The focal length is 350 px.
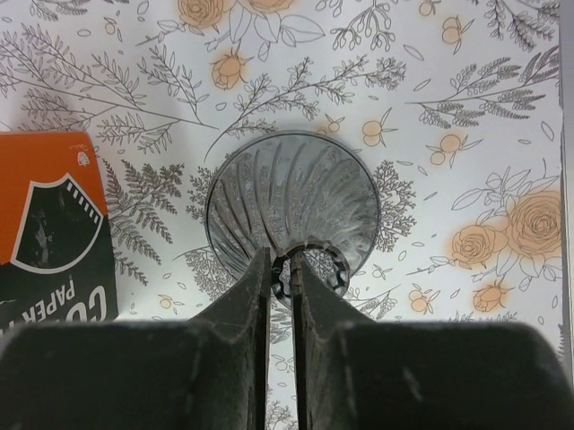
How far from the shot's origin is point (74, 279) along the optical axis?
0.649 ft

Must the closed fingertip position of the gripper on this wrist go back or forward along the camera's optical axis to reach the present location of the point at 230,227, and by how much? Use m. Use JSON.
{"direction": "forward", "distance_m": 0.073}

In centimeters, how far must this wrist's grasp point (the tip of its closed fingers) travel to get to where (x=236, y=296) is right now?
5.6

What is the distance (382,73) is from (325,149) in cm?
5.4

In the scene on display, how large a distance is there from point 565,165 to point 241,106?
0.20 m

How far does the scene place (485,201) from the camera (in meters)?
0.22

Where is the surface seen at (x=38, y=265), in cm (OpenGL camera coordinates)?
(-12.0, -2.4, -16.9)

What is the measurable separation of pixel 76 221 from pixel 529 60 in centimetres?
27.3

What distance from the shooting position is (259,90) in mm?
209

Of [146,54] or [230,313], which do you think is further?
[146,54]

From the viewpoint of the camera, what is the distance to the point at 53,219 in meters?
0.18

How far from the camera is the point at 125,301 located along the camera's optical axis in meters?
0.25

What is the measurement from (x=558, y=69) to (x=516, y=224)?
0.09 metres

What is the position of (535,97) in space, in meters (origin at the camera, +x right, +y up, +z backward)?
(0.144, 0.069, -0.201)

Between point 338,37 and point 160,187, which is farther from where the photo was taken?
point 160,187

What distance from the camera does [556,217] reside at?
0.709 feet

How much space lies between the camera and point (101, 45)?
0.686ft

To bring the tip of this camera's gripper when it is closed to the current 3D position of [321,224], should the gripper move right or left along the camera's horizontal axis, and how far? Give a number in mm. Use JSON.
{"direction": "right", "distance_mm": 24}

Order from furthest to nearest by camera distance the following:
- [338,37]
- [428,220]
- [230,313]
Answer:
[428,220] > [338,37] > [230,313]

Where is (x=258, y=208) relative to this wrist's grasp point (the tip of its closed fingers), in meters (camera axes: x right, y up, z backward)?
(-0.014, 0.022, -0.067)

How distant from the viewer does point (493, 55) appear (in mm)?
197

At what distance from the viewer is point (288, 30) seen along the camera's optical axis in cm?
20.0

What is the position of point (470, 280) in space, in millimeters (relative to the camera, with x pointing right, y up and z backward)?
(122, -43, -230)

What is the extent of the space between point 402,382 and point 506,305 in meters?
0.25

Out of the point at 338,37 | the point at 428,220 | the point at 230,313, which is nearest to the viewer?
the point at 230,313

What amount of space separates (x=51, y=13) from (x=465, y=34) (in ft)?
0.79
